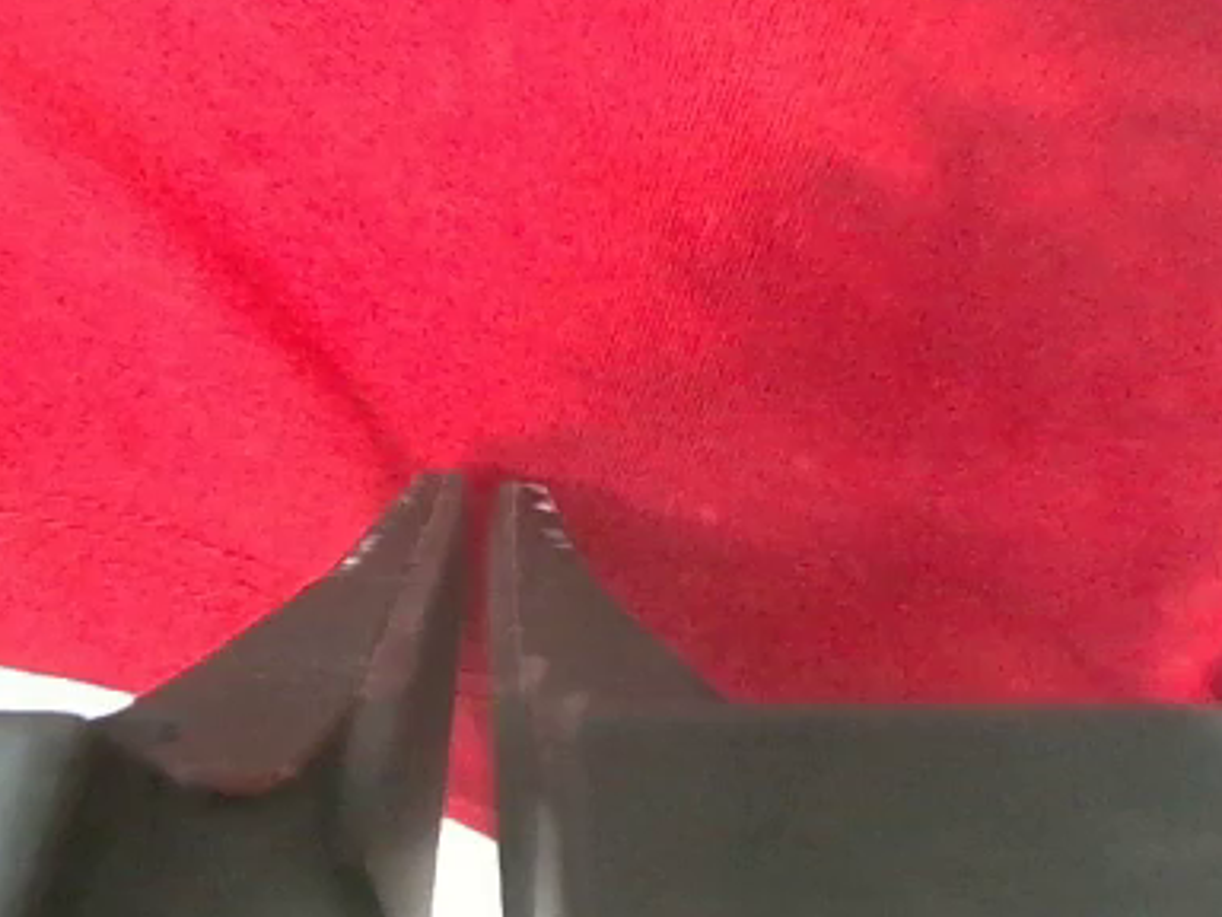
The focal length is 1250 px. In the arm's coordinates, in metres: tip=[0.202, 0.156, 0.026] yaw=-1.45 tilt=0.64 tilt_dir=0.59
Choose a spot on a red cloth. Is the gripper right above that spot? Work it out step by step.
Red cloth: at (867, 90)
Spot straight below the gripper: (496, 491)
Offset right in the picture ≈ 0.040 m
Offset up in the picture ≈ 0.051 m
Picture right, in the arm's axes = (cos(yaw), sin(yaw)) = (cos(-1.45), sin(-1.45)) = (0.121, -0.993)
Picture up, in the arm's axes = (-sin(yaw), cos(yaw)) = (0.993, 0.121)
Move = offset right × picture right + offset up × picture up = 0.040 × (0.121, -0.993) + 0.051 × (0.993, 0.121) = (0.055, -0.034) m
Target = tip + move = (0.202, 0.156) + (0.055, -0.034) = (0.257, 0.122) m
Length of the move = √(0.055² + (-0.034)²) = 0.065 m
Lined up (within 0.02 m)? 0.065 ≥ 0.02, so no
